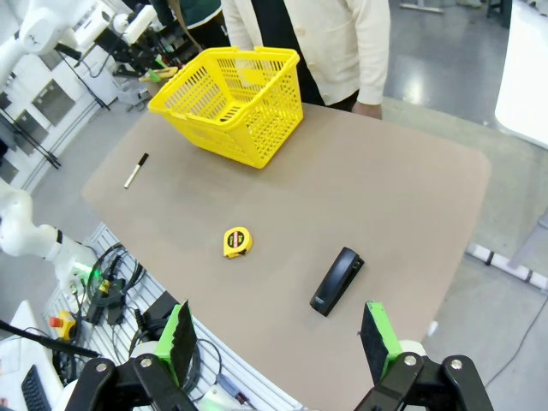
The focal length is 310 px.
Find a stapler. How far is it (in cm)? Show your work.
Position in the image: (348, 263)
Opposite edges: (316, 309), (355, 253)
Size in the image = √((355 - 316)² + (309 - 253)²) = 68 px
Real size ≈ 11.2 cm
Distance from the camera = focal length × real size / size in the image = 310 × 11.2 / 68 = 51.1 cm
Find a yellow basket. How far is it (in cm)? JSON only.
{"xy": [233, 100], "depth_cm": 90.6}
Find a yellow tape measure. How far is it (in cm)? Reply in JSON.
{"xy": [238, 241], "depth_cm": 62.9}
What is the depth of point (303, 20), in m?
0.682
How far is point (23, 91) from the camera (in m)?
2.889
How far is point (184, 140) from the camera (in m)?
0.923
